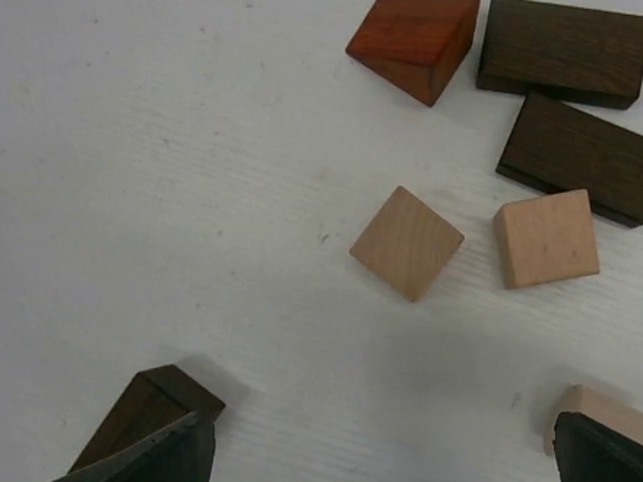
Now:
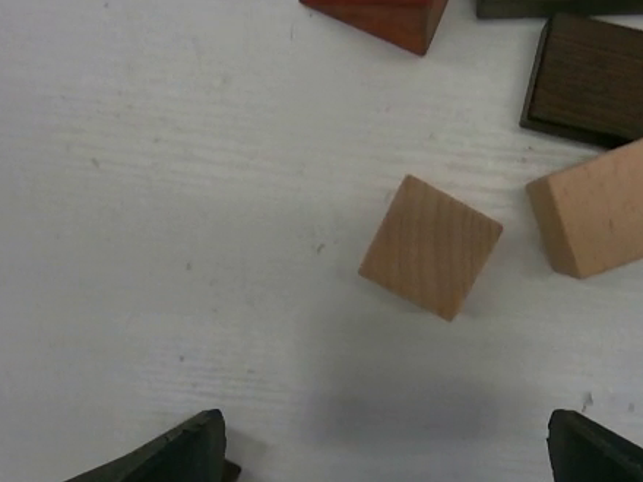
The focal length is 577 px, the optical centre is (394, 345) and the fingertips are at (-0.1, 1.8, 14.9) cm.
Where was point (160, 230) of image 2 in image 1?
[204, 201]
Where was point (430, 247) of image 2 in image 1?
[407, 241]
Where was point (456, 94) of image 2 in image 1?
[450, 140]
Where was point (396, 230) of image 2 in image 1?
[384, 224]
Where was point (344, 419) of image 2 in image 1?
[318, 377]
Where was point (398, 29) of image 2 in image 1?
[413, 83]
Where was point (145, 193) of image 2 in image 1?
[199, 170]
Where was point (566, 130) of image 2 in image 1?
[527, 179]
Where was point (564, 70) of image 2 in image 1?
[531, 134]
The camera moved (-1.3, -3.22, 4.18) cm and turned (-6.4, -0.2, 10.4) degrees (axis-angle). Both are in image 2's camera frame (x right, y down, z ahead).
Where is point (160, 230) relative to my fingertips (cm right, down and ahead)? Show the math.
Match in image 1: (204, 201)
Lens distortion: small
Corrected for the turn = (204, 201) rotated by (6.4, 0.2, -10.4) degrees = (171, 169)
Shift in y = 169 − 230 = -61 px
Pixels from centre = 169 − 345 = -176 px
Depth = (focal length × move down − pixels from centre × move ahead) ÷ shift = (577 × (-3.22) − (-176) × 4.18) ÷ (-61) = (-1857.94 − (-735.68)) ÷ (-61) = -1122.26 ÷ (-61) = 18.4 cm
Right of the camera = (x − centre x) × depth ÷ focal length = (160 − 394) × 18.4 ÷ 577 = -7.5 cm
Down from the camera = (y − centre y) × depth ÷ focal length = (230 − 345) × 18.4 ÷ 577 = -3.7 cm
From the fingertips = (right, down, depth) − fingertips = (-7.5, -3.7, 18.4) − (-0.1, 1.8, 14.9) = (-7.4, -5.5, 3.5) cm
Would the fingertips close on that exact spot? no
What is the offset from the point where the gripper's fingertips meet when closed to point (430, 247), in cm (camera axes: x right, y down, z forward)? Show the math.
Match in image 1: (407, 241)
Lens distortion: small
Corrected for the turn = (407, 241) rotated by (6.4, 0.2, -10.4) degrees = (384, 172)
Shift in y = 172 − 247 = -75 px
Pixels from centre = 172 − 345 = -173 px
Depth = (focal length × move down − pixels from centre × move ahead) ÷ shift = (577 × (-3.22) − (-173) × 4.18) ÷ (-75) = (-1857.94 − (-723.14)) ÷ (-75) = -1134.8 ÷ (-75) = 15.1 cm
Right of the camera = (x − centre x) × depth ÷ focal length = (430 − 394) × 15.1 ÷ 577 = 0.9 cm
Down from the camera = (y − centre y) × depth ÷ focal length = (247 − 345) × 15.1 ÷ 577 = -2.6 cm
From the fingertips = (right, down, depth) − fingertips = (0.9, -2.6, 15.1) − (-0.1, 1.8, 14.9) = (1.0, -4.4, 0.2) cm
Would the fingertips close on that exact spot? no
